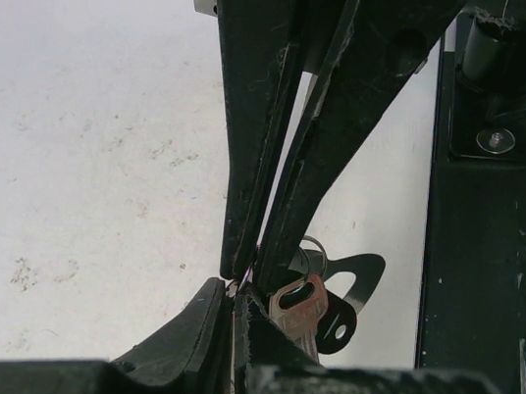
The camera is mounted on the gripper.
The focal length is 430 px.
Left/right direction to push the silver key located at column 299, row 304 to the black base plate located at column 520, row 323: right.
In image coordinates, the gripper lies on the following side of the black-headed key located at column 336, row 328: left.
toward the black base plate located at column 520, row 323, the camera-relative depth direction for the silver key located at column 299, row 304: farther
